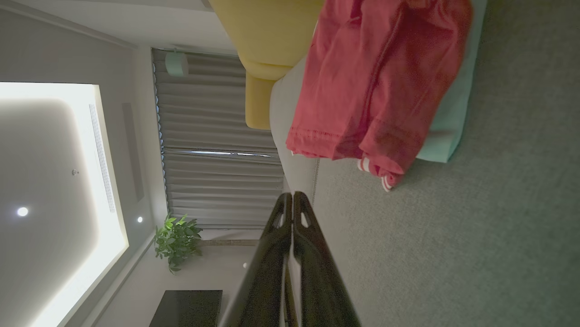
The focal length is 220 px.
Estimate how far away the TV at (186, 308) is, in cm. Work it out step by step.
Actual size: about 70.3 cm
Edges: (157, 308), (219, 308)
Apparent size = 219 - 157 = 62 px
Depth = focal length * actual size / apparent size = 220 * 70.3 / 62 = 249.5 cm
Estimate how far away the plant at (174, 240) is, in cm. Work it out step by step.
Actual size: about 68.2 cm
Edges: (156, 254), (195, 226)
Apparent size = sqrt((195 - 156)^2 + (254 - 226)^2) = 48 px
Depth = focal length * actual size / apparent size = 220 * 68.2 / 48 = 312.6 cm
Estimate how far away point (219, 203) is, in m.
4.079
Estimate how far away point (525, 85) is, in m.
0.095
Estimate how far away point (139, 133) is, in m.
3.422
